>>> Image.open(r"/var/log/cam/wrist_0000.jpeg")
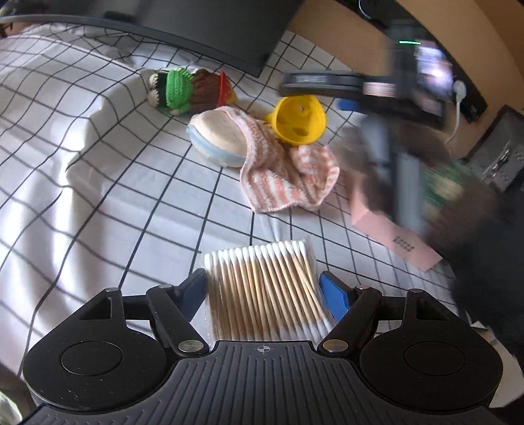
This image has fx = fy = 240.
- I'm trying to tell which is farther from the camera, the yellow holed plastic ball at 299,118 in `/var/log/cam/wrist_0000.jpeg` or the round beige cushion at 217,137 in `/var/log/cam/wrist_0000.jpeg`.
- I think the yellow holed plastic ball.
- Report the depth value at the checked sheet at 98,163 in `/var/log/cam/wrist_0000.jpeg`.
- Approximately 18.6 cm.
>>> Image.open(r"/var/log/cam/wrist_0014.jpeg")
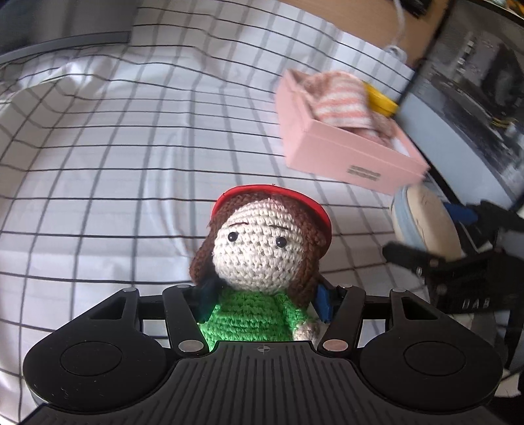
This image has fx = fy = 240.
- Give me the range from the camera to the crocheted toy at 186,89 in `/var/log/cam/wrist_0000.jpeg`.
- 28.2 cm or so.
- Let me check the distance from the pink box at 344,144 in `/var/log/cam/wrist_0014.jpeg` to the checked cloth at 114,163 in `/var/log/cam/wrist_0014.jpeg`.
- Close to 24.2 cm.
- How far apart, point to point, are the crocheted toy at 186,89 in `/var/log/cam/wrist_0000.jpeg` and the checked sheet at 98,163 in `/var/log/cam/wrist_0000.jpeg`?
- Looks like 16.2 cm.
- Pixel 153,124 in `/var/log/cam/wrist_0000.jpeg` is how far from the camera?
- About 26.7 cm from the camera.
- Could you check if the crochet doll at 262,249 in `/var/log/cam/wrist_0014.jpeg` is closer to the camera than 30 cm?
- Yes.
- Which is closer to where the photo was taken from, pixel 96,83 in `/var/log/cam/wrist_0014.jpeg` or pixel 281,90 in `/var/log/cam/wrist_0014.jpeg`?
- Looks like pixel 96,83 in `/var/log/cam/wrist_0014.jpeg`.
